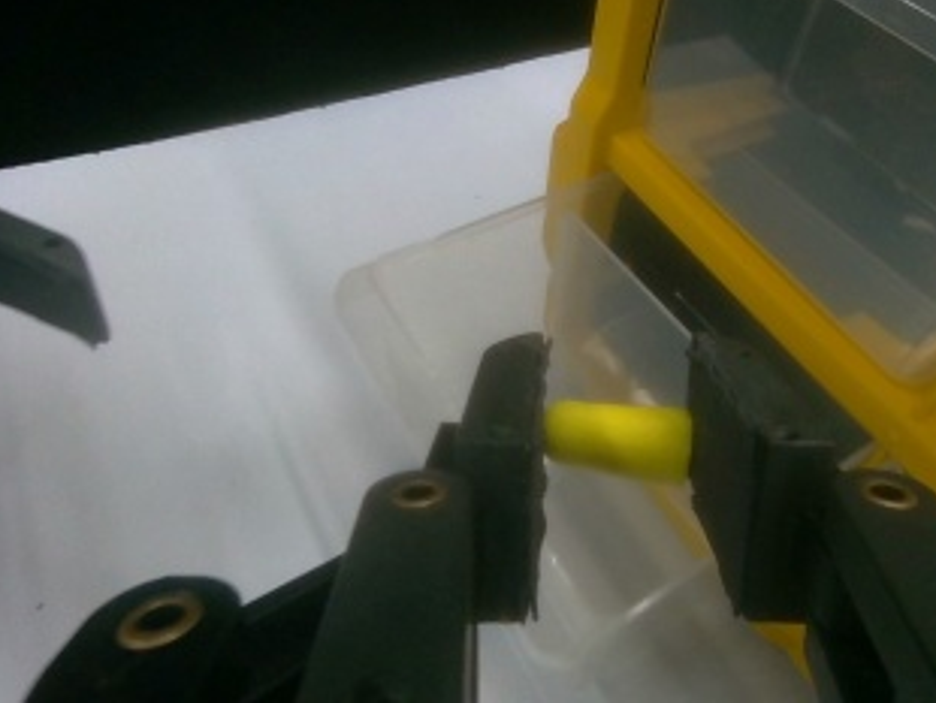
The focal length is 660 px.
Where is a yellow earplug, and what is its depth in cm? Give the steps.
Location: (620, 438)
Edges: (614, 472), (620, 403)
Apparent span = √((620 - 614)² + (472 - 403)²) = 69 px
Actual span ≈ 1.1 cm
Depth = focal length · actual span / apparent span = 660 · 1.1 / 69 = 10.5 cm
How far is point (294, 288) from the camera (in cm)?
31.2
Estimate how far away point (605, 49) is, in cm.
19.2
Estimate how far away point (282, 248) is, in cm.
32.7
